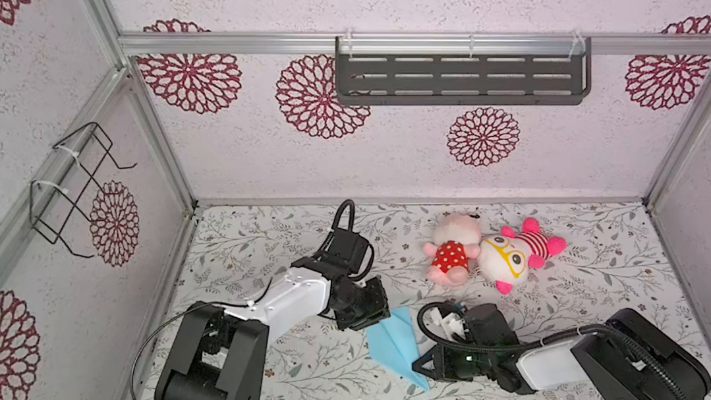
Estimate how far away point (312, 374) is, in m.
0.948
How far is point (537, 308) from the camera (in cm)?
104.4
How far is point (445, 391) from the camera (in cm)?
92.3
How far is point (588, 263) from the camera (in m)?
1.123
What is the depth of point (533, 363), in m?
0.706
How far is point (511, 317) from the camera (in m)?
1.026
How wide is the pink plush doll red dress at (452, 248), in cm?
10.9
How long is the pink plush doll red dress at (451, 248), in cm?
17.5
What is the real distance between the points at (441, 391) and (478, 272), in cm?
27.8
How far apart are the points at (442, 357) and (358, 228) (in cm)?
44.5
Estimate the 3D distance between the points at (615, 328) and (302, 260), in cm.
43.9
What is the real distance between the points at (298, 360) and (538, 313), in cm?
50.5
